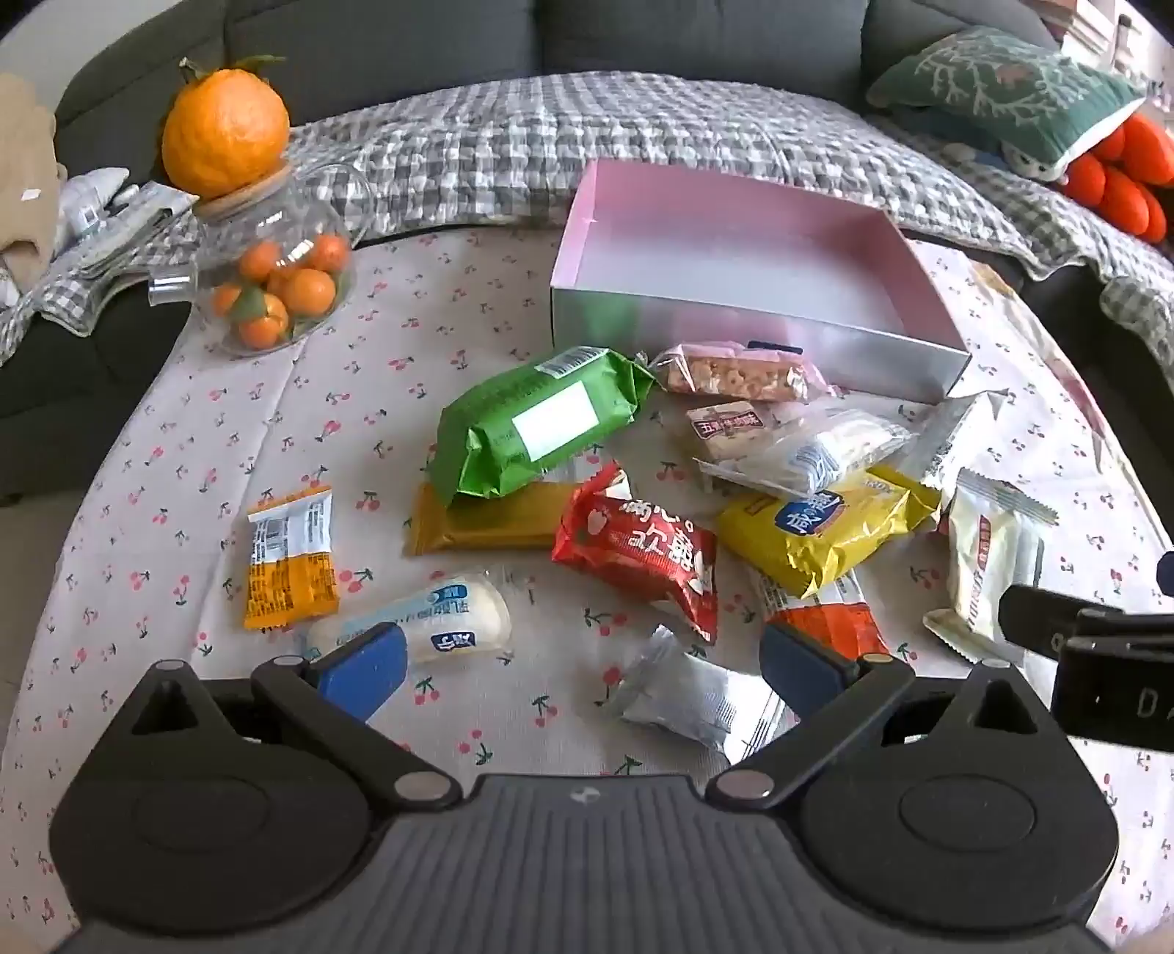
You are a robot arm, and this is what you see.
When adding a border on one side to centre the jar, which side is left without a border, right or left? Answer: right
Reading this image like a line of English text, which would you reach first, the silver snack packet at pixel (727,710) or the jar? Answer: the jar
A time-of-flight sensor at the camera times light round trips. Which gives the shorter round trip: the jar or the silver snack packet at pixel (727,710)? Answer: the silver snack packet
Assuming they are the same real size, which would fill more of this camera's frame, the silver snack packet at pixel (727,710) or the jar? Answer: the silver snack packet
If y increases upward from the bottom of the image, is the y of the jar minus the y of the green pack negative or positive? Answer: positive
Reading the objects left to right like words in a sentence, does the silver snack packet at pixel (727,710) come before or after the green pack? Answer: after
